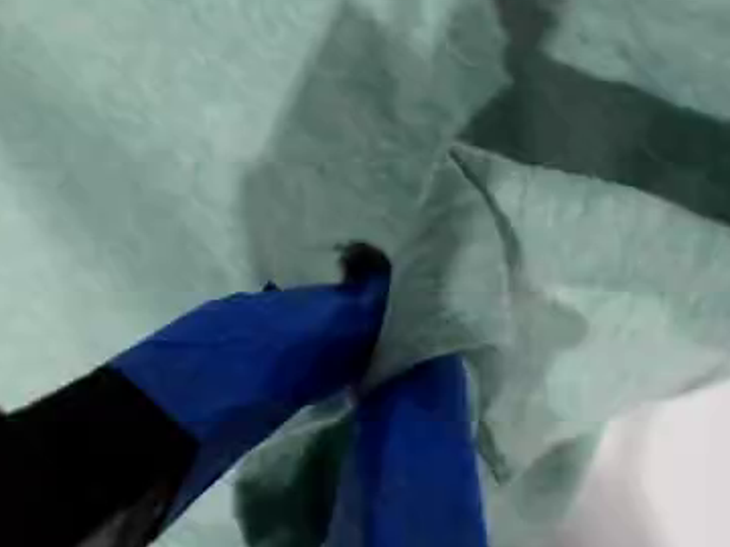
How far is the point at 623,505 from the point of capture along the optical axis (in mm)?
223

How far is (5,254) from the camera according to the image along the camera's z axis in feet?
0.888

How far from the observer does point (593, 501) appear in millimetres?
225

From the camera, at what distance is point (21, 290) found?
272 mm

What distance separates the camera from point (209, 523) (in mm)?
268

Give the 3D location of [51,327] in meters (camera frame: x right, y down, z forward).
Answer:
(-0.085, 0.015, 0.270)

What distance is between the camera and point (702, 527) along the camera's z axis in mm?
217

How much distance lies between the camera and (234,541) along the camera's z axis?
0.267 metres

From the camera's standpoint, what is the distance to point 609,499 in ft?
0.733

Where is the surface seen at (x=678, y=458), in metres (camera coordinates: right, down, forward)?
(0.069, 0.041, 0.215)

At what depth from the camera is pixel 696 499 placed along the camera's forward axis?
216 millimetres
